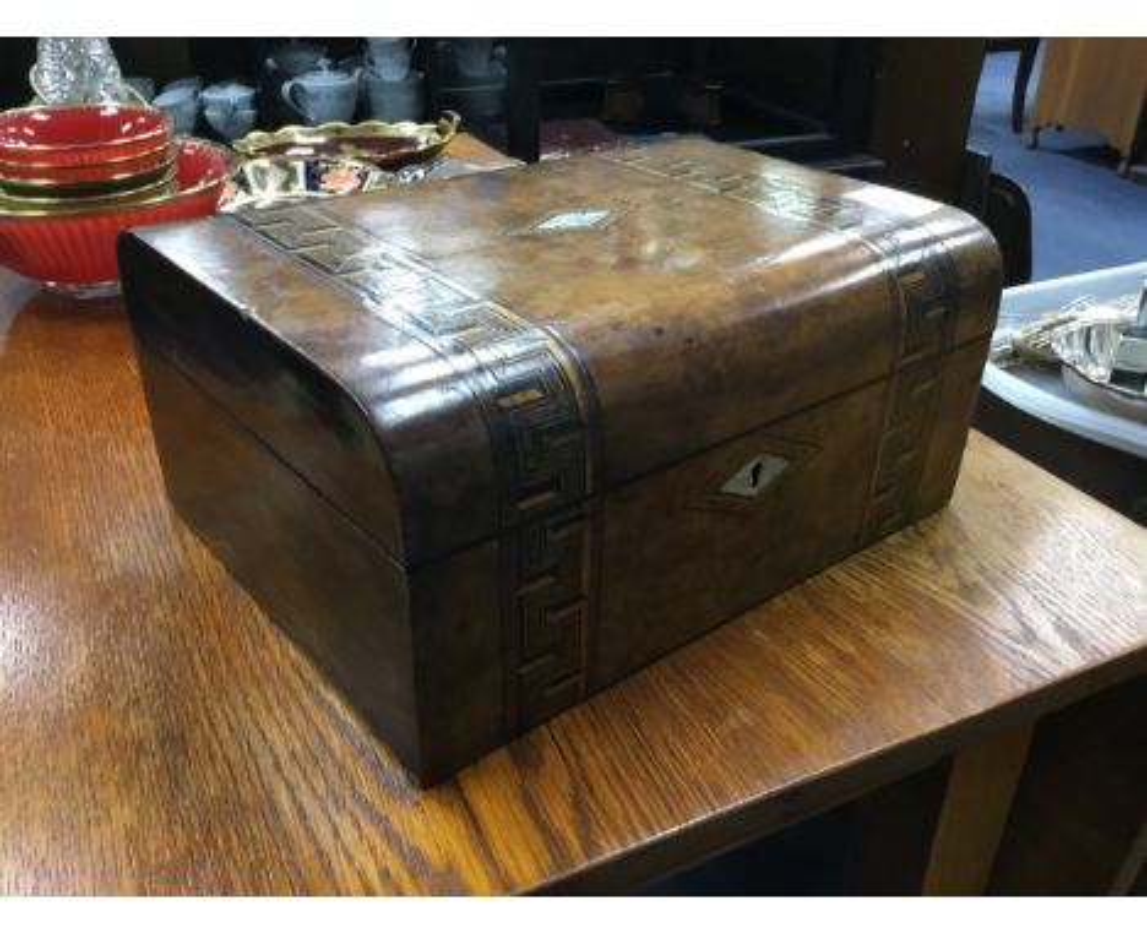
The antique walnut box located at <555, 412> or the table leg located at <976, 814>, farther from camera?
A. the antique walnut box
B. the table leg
B. the table leg
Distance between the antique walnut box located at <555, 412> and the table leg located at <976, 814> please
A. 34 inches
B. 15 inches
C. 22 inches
B. 15 inches
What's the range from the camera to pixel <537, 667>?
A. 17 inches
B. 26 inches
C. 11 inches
B. 26 inches
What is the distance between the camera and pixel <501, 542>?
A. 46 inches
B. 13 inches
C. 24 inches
C. 24 inches
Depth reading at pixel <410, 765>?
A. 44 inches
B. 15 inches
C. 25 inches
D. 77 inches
C. 25 inches
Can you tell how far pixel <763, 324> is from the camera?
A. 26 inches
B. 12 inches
A. 26 inches
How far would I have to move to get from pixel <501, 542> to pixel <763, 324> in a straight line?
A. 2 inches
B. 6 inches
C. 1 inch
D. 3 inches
B. 6 inches
